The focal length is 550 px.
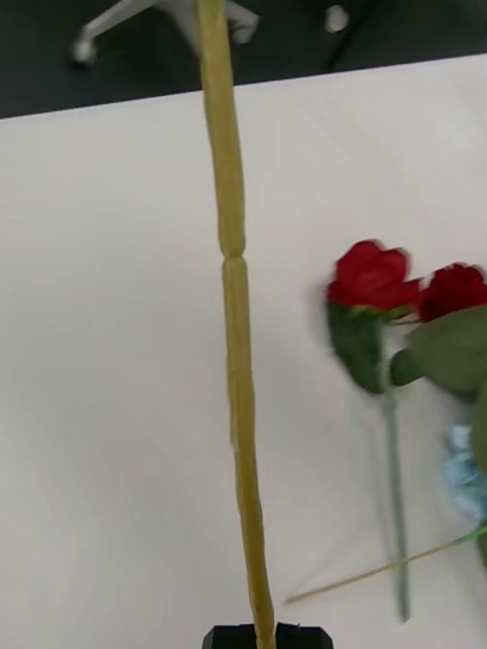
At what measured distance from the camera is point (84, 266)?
41.7 cm

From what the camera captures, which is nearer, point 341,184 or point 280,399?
point 280,399

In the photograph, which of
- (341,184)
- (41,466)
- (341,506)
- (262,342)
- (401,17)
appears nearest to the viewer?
(41,466)

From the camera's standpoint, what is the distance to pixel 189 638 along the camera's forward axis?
323mm

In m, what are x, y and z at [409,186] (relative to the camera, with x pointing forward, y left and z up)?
(0.667, -0.202, 0.167)

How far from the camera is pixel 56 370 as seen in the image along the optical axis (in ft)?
1.21

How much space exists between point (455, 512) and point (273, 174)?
36.8 cm

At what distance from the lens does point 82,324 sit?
39.4 cm

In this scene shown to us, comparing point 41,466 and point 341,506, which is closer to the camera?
point 41,466

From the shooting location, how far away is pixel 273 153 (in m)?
0.58

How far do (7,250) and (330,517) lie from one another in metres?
0.31

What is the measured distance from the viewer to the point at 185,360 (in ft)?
1.36

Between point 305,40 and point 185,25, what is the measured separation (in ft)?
2.12

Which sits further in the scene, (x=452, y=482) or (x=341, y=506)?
(x=452, y=482)

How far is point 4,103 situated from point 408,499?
1372mm

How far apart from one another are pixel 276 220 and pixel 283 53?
1.74m

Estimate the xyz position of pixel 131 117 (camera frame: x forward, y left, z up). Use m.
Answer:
(0.510, 0.100, 0.185)

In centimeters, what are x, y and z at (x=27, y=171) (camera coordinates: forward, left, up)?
(43.4, 16.5, 11.6)

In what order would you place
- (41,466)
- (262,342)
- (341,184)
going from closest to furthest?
(41,466)
(262,342)
(341,184)

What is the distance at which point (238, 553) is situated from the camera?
0.36m

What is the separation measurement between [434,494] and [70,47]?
62.06 inches

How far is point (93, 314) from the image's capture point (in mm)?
401

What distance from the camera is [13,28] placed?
1.52 meters
